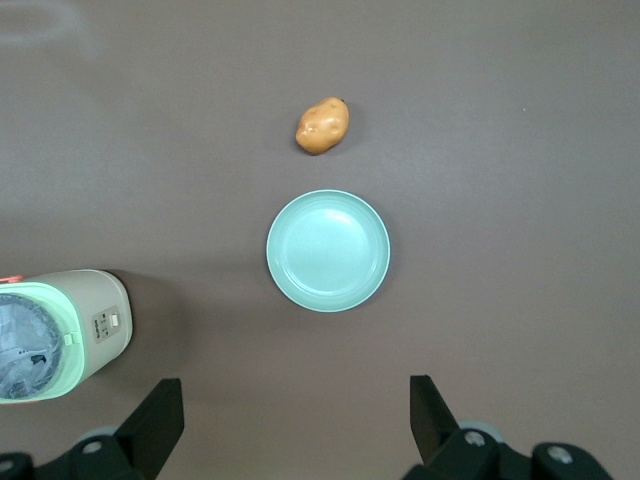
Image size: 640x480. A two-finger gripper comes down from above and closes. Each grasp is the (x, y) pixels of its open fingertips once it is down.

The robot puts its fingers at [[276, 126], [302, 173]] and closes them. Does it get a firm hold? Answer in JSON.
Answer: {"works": false, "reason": "misses"}

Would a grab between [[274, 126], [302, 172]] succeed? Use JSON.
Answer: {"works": false, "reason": "misses"}

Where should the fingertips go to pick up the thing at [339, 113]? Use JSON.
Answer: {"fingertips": [[309, 104], [337, 151]]}

